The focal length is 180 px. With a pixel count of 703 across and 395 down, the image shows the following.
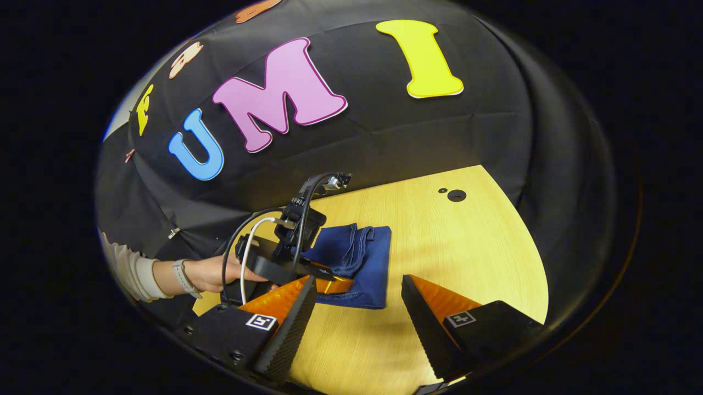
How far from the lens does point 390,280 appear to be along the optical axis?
32.4 cm

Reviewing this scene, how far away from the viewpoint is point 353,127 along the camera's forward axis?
1.429ft

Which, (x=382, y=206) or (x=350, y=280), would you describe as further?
(x=382, y=206)

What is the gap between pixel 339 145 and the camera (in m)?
0.490

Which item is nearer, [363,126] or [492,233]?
[492,233]

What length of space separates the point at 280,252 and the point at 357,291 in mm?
174

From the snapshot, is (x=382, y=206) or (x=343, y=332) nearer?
(x=343, y=332)

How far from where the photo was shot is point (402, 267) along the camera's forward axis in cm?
33.9

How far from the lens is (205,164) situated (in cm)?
55.1

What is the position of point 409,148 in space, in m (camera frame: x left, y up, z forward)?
(-0.167, 0.176, 0.469)

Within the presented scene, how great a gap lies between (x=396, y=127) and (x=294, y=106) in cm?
28.5

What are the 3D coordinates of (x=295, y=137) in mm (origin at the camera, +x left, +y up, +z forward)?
(172, 217, 474)

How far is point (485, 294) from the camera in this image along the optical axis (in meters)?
0.201

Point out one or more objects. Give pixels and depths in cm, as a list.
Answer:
- folded jeans [360, 263]: 34.8 cm

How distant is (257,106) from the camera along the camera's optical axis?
0.387 metres

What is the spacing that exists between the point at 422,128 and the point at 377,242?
0.357 metres

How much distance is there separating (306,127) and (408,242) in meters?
0.439

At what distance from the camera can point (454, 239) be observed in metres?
0.332
